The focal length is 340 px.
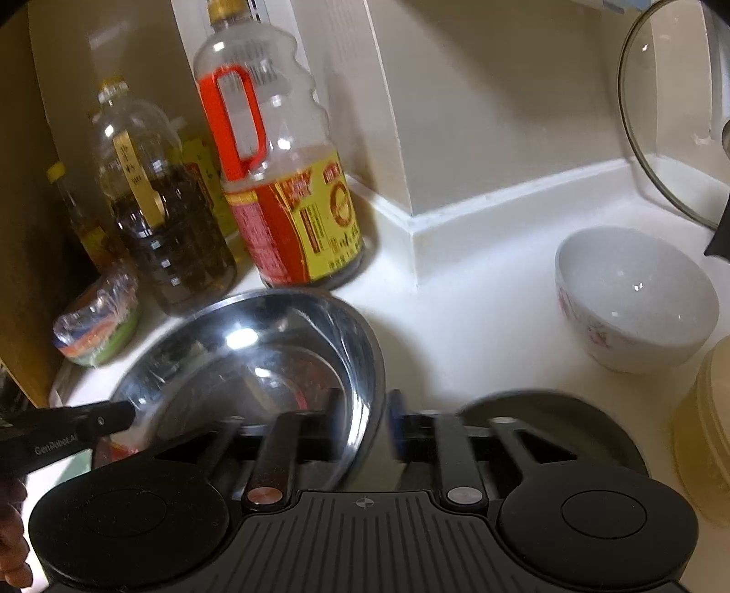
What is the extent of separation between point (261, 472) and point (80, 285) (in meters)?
0.573

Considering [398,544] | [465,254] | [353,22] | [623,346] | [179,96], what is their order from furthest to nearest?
[179,96] → [465,254] → [353,22] → [623,346] → [398,544]

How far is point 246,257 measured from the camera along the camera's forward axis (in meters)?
0.428

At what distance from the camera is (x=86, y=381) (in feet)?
1.053

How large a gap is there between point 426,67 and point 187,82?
367 millimetres

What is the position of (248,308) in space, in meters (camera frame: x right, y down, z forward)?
(-0.079, -0.004, 0.229)

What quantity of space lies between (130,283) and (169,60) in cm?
34.6

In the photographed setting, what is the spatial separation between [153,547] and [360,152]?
362mm

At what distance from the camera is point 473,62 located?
215 mm

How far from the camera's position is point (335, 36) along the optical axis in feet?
0.786

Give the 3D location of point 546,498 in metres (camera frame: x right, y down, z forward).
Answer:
(0.035, 0.035, 0.051)

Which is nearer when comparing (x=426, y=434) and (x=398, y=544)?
(x=398, y=544)

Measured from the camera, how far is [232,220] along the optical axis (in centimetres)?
40.2

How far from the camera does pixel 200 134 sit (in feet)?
1.325

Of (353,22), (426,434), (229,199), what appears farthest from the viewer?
(229,199)

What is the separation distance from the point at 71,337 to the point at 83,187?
24.2cm

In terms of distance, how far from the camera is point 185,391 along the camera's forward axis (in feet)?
0.702

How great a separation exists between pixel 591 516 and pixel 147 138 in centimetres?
39.5

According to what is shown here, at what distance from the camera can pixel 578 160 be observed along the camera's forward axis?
309mm

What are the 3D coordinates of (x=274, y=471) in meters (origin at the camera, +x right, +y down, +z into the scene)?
(-0.018, 0.033, 0.064)

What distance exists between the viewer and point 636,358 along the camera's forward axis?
0.142m

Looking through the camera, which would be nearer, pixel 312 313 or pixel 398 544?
pixel 398 544

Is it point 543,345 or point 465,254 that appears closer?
point 543,345
